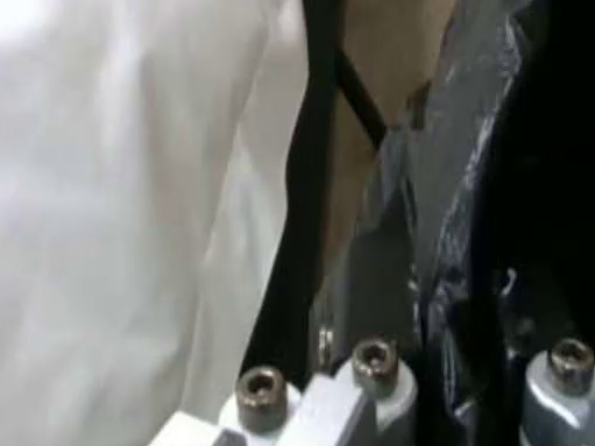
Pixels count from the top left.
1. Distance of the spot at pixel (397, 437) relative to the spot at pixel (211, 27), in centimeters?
approx 22.2 cm
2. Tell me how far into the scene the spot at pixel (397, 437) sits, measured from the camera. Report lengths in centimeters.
Around 9.0 cm.
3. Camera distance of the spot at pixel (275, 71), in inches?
Looks like 12.7 in.
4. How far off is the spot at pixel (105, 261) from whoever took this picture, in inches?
About 8.8 in.
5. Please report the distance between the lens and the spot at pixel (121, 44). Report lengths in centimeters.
Around 24.1 cm.
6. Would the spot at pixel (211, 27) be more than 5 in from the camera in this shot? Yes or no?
yes
